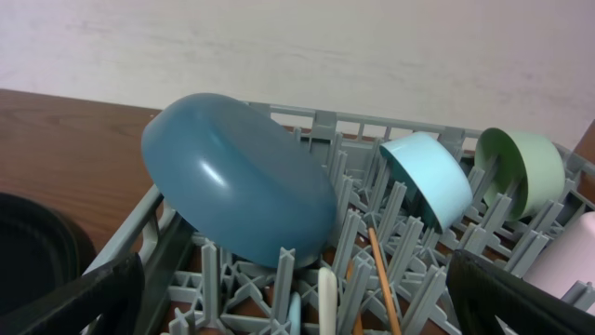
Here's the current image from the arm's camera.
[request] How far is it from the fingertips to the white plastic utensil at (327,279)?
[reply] 7.3 inches
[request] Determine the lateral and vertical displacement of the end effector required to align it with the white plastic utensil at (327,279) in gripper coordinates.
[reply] right by 1.1 inches; down by 5.1 inches
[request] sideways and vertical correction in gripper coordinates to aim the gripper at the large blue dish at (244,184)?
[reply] left by 1.4 inches; down by 1.1 inches
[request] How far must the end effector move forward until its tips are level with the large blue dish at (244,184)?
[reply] 4.5 inches
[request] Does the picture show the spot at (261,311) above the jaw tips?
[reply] no
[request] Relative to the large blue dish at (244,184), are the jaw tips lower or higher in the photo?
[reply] lower
